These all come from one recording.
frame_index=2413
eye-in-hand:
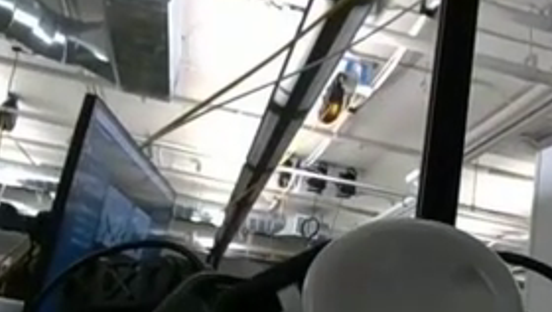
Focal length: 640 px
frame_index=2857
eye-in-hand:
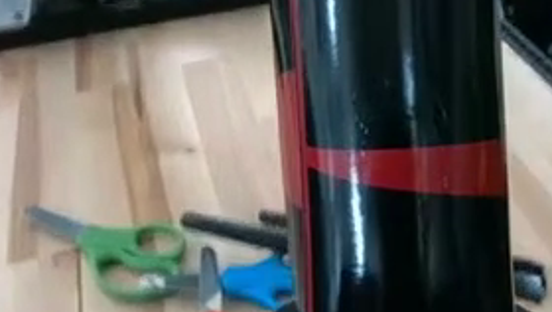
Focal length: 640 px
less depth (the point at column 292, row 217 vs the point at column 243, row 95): The point at column 292, row 217
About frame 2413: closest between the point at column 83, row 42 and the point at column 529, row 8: The point at column 529, row 8
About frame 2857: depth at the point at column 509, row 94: 0.5 metres
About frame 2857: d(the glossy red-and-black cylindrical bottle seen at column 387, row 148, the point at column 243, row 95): 0.4 metres
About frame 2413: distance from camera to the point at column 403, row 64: 3.9 metres
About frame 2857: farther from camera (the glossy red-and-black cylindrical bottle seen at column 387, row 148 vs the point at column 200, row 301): The point at column 200, row 301
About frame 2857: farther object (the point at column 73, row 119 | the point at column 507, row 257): The point at column 73, row 119
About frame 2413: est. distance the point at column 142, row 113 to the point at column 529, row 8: 2.8 metres
